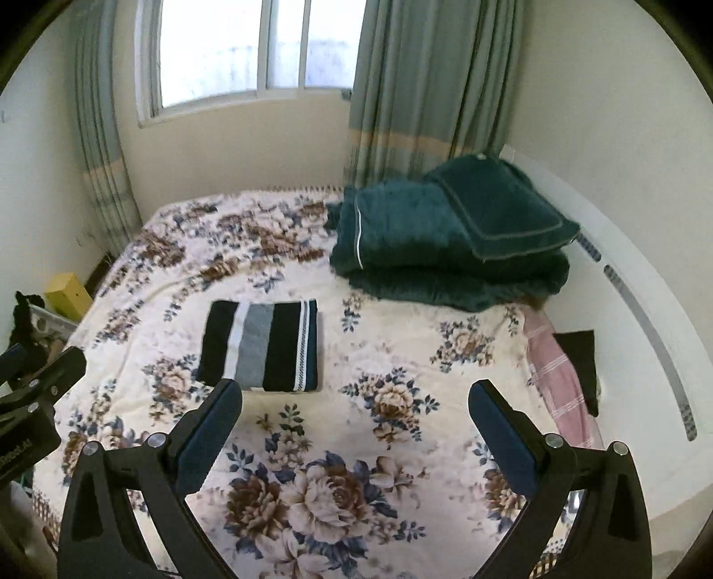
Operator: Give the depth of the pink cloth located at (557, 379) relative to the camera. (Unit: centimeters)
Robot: 65 cm
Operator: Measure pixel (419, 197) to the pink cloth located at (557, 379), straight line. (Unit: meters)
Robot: 0.77 m
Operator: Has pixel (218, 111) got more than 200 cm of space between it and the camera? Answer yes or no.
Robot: no
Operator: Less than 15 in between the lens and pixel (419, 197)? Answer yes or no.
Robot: no
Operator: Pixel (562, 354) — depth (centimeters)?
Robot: 68 cm
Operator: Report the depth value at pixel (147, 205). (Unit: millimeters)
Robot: 1461 mm
